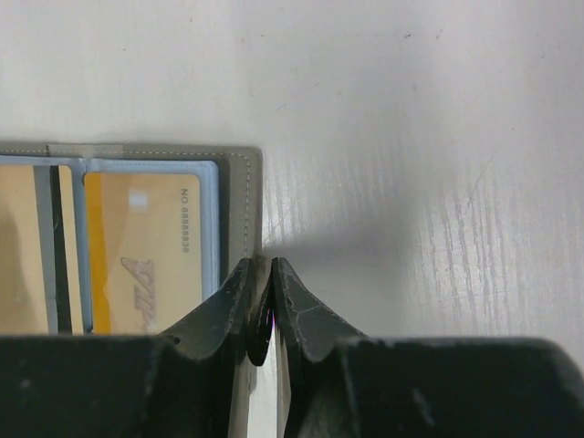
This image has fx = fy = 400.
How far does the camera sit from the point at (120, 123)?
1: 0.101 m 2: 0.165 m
2: 0.165 m

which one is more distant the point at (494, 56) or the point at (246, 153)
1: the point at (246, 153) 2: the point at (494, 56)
1: the point at (246, 153)

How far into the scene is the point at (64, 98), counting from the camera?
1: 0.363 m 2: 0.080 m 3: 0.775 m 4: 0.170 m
4: 0.170 m

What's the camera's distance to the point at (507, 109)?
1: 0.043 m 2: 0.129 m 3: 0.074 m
2: 0.129 m

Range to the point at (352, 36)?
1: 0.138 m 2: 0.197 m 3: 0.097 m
1: 0.138 m

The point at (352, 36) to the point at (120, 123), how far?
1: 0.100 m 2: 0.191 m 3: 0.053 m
1: 0.100 m

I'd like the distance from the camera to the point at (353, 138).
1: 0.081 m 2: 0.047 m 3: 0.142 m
3: 0.142 m

